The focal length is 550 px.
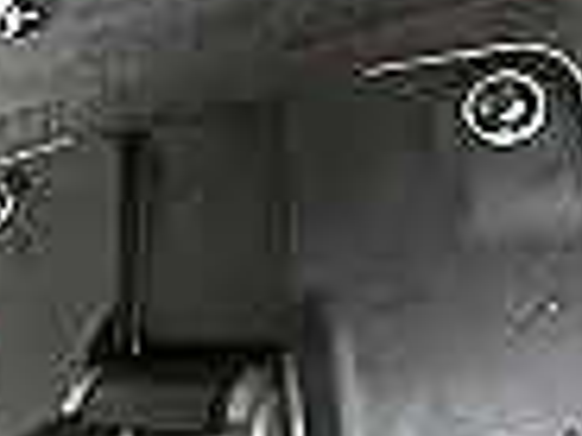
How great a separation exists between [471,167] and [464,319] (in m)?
0.113

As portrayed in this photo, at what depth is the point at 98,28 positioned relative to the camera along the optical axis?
91.5cm

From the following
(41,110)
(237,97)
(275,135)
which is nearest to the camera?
(275,135)

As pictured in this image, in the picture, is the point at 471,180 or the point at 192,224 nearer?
the point at 471,180

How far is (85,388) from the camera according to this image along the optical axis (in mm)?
444

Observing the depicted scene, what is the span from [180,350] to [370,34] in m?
0.493

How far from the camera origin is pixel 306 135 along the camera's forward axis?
49.2cm

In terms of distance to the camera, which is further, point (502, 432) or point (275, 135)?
point (275, 135)

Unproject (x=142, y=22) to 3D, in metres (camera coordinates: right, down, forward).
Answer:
(-0.247, -0.327, 0.884)

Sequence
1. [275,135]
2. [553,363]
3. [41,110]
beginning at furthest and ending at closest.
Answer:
[41,110]
[275,135]
[553,363]

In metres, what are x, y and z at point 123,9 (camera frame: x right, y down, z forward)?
(-0.284, -0.355, 0.898)

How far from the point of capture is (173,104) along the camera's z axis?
86.2 centimetres

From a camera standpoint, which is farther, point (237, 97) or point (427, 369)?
point (237, 97)

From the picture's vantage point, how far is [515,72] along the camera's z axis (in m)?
0.433

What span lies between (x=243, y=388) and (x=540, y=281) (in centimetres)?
22.3

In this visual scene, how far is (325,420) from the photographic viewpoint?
17.15 inches

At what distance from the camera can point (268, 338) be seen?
1.640ft

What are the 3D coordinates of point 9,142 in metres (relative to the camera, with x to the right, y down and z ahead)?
(-0.532, -0.144, 0.979)

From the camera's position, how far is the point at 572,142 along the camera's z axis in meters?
0.420

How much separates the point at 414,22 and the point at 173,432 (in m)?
0.598

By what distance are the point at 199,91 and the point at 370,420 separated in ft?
1.899

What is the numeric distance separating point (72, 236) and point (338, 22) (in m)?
0.468

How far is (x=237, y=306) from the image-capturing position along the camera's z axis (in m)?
0.518
